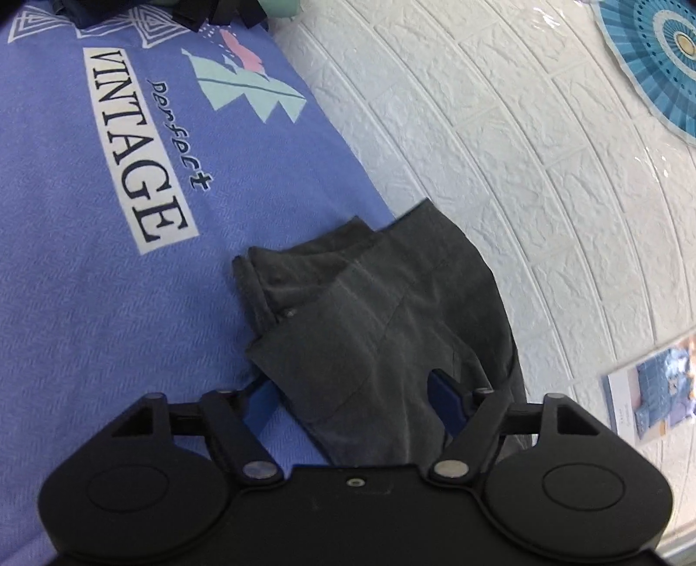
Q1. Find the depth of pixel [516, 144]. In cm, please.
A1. 31.6 centimetres

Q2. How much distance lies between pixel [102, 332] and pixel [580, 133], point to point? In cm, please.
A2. 45.3 centimetres

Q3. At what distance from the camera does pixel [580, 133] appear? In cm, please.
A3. 27.5 centimetres

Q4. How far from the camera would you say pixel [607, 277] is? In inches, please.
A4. 12.6 inches

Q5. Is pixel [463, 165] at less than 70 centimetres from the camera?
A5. yep

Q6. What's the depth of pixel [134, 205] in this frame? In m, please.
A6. 0.122 metres

